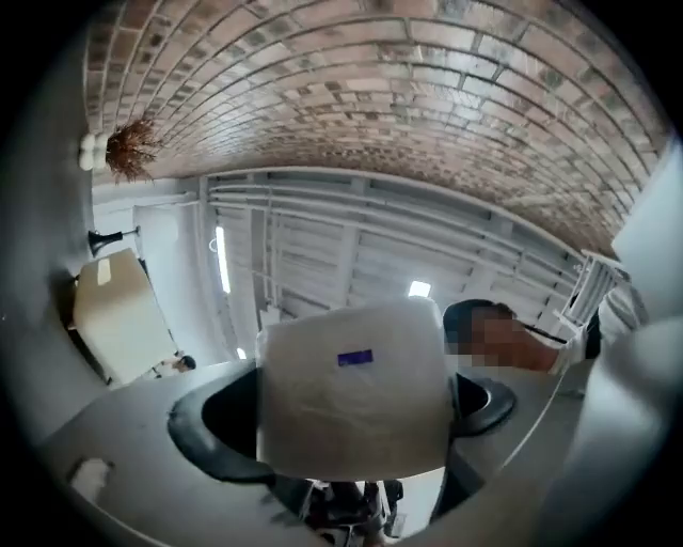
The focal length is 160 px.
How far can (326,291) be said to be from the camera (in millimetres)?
2388

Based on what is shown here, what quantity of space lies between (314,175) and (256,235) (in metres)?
1.30

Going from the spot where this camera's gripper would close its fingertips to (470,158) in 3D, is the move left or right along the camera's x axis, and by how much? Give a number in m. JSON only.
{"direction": "right", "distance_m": 0.536}

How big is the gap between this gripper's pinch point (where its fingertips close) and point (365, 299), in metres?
2.16

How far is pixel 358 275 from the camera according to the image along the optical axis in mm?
2149

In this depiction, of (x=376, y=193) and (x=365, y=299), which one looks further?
(x=365, y=299)

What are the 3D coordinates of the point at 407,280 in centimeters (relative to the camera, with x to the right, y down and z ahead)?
(80.3, 7.8, 195.6)

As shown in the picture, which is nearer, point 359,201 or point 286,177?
point 359,201

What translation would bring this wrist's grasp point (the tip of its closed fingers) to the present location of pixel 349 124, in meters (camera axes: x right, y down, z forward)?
(0.015, -0.660, 0.401)

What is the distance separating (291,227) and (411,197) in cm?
163.4

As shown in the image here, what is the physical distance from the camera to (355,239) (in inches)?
75.05

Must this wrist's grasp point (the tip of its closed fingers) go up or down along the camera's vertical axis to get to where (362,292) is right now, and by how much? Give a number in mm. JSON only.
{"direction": "down", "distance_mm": 195}

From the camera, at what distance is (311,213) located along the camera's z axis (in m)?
1.72

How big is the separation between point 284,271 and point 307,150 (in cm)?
196.4

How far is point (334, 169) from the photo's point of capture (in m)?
1.38

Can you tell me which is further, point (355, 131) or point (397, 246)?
point (397, 246)

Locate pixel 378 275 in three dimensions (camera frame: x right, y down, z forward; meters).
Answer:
(0.449, 0.010, 2.058)

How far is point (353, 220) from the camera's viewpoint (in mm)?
1623

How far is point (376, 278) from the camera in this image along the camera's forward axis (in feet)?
6.82

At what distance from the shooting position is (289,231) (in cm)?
227.2

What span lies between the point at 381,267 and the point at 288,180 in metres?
1.66

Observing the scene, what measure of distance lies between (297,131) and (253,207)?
1.66m

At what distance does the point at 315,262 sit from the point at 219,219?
2.30 metres

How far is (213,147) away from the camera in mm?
780

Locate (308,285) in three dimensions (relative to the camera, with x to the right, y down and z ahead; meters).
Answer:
(-0.541, 0.179, 2.466)

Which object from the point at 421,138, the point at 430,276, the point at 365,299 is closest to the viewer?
the point at 421,138

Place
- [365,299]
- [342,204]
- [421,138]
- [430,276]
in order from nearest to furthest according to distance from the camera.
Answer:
1. [421,138]
2. [342,204]
3. [430,276]
4. [365,299]
